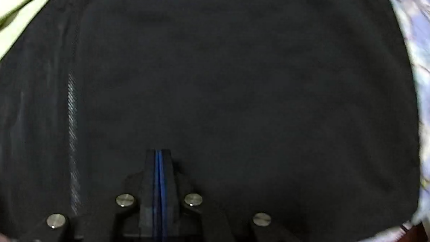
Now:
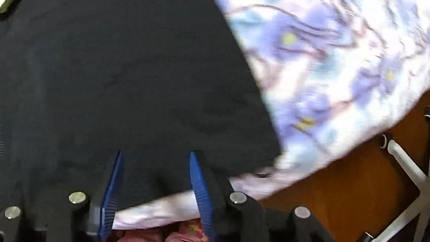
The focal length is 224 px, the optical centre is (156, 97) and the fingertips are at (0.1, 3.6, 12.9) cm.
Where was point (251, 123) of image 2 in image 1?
[414, 184]
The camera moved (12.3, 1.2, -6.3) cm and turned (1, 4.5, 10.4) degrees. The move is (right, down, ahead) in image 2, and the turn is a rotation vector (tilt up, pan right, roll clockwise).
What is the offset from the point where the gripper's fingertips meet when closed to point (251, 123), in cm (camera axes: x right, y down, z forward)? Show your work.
In image 1: (414, 184)
Lens distortion: too large to triangulate
Estimated depth ≈ 14.3 cm
Right of the camera ≈ 6.5 cm
Down from the camera ≈ 1.8 cm
Offset = (right, down, depth) - fingertips = (6.5, 1.8, 14.3) - (0.1, 3.6, 12.9) = (6.4, -1.8, 1.4) cm
Would closing now pinch that exact spot? no
